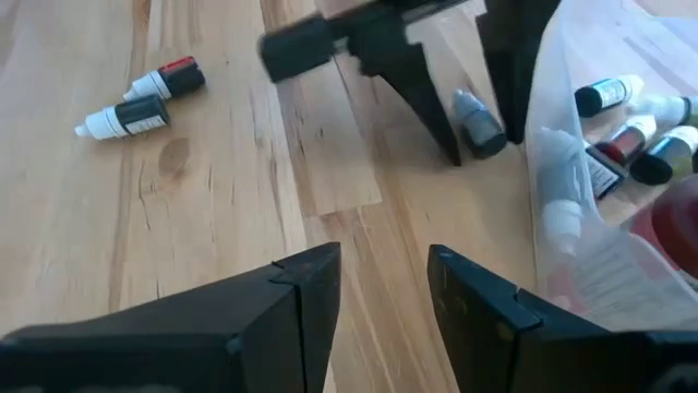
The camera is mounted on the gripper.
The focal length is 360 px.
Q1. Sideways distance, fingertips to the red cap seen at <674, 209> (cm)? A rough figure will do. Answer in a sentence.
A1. Lining my fingers up with the red cap seen at <674, 209> takes a sideways move of 8 cm to the right.

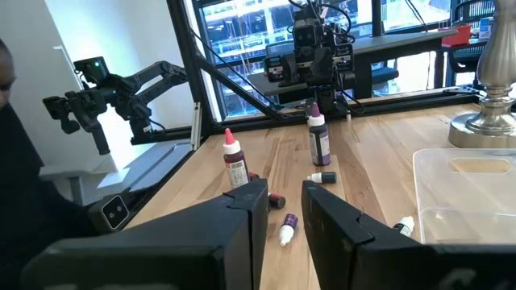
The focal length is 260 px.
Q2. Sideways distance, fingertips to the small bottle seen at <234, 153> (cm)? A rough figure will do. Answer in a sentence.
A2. Lining my fingers up with the small bottle seen at <234, 153> takes a sideways move of 6 cm to the left.

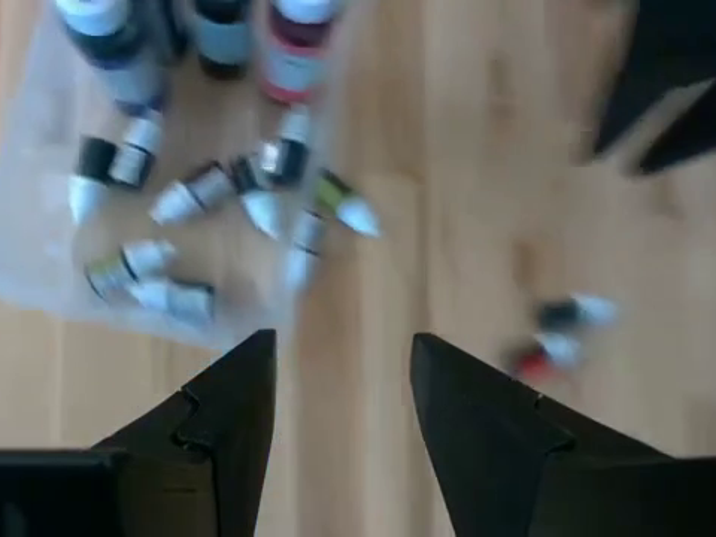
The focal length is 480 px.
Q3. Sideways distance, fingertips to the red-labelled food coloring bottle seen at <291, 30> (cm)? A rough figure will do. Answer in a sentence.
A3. Lining my fingers up with the red-labelled food coloring bottle seen at <291, 30> takes a sideways move of 2 cm to the left.

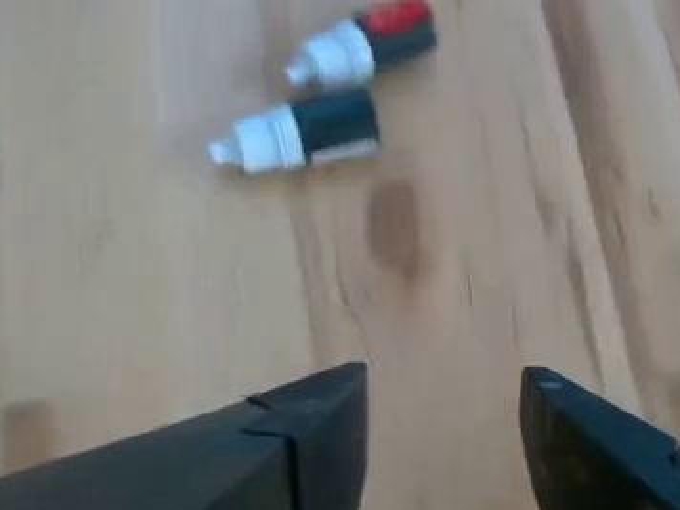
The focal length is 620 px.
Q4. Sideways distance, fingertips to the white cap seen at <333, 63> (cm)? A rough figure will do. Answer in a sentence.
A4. Lining my fingers up with the white cap seen at <333, 63> takes a sideways move of 3 cm to the left.

